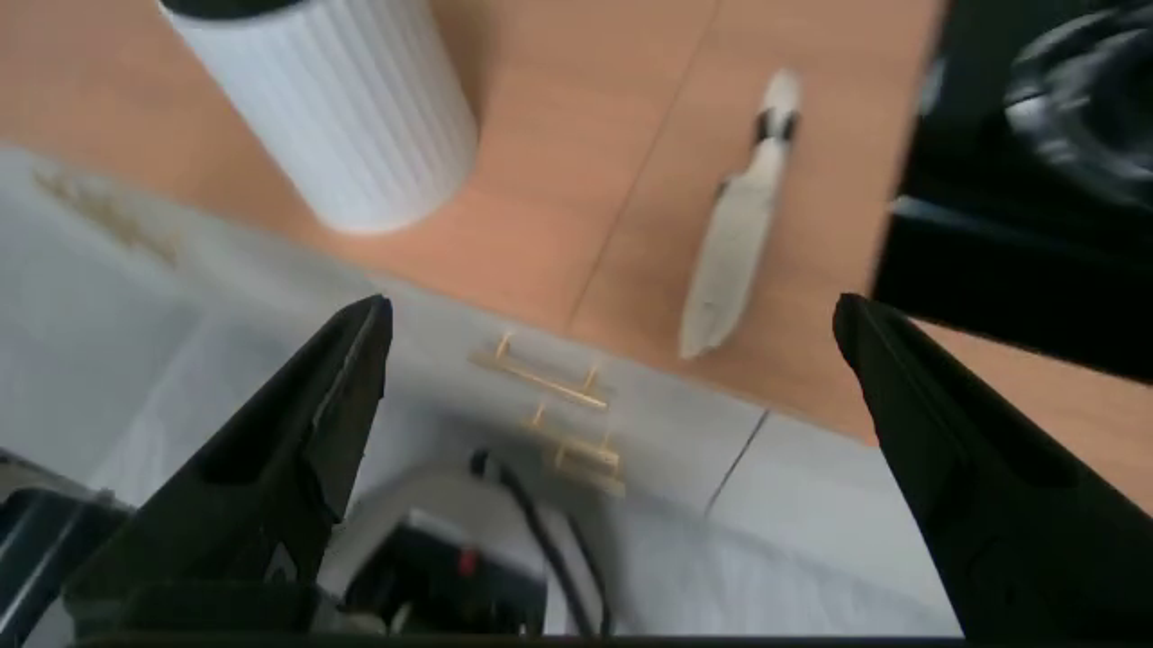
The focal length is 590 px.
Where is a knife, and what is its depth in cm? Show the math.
Position in the image: (739, 243)
Edges: (714, 208), (769, 224)
Size in pixels = √((769 − 714)² + (224 − 208)²) = 57 px
Actual size ≈ 4.2 cm
Depth = focal length × actual size ÷ size in pixels = 590 × 4.2 ÷ 57 = 43.5 cm
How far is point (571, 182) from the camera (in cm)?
46.9
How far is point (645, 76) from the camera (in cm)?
50.8
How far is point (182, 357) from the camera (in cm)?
136.4
